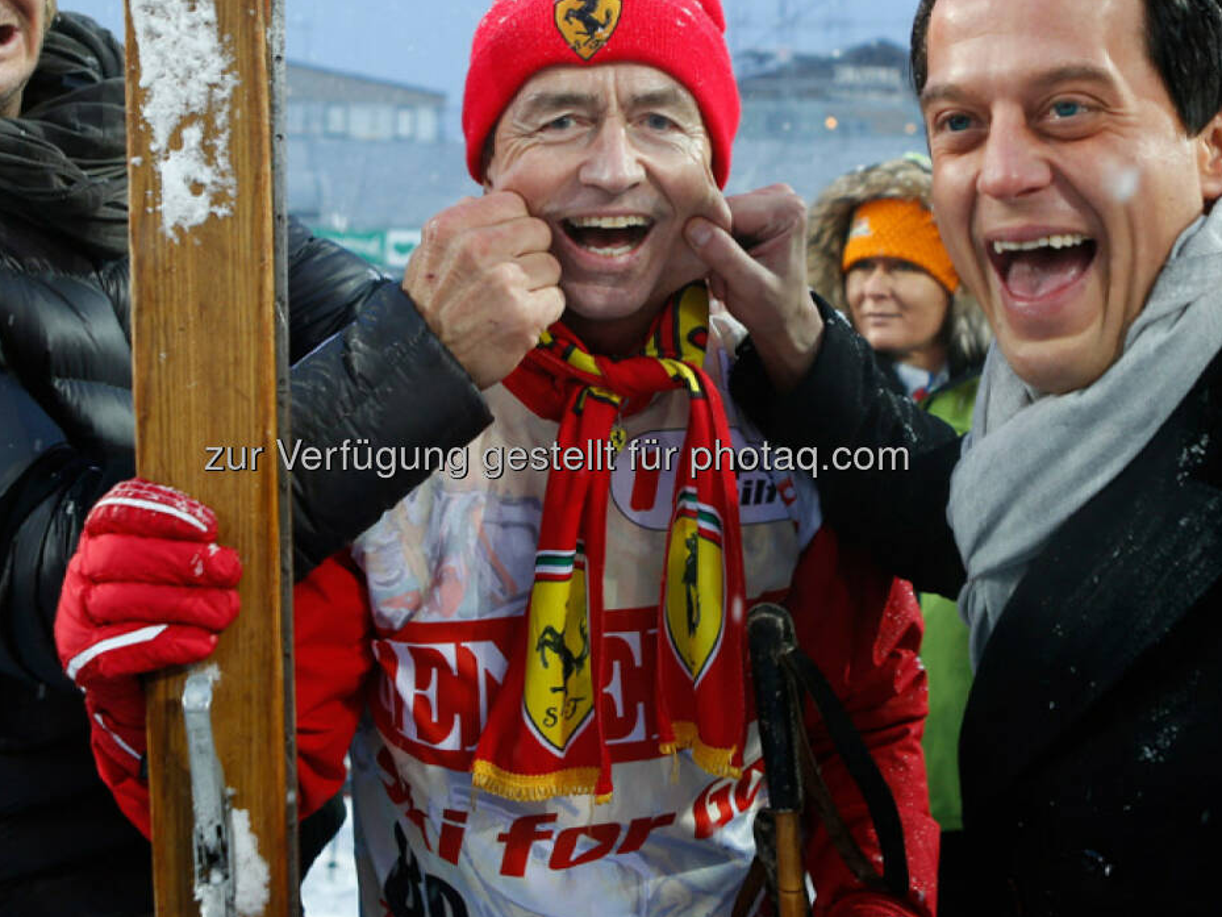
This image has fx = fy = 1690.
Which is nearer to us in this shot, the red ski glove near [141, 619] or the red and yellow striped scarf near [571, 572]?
red ski glove

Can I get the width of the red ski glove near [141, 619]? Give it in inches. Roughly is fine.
5

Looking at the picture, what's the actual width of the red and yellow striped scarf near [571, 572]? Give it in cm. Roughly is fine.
18

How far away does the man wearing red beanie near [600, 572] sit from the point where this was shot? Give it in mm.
1434

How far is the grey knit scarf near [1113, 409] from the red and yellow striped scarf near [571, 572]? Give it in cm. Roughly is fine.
46

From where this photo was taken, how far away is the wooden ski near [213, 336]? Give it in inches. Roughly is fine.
49

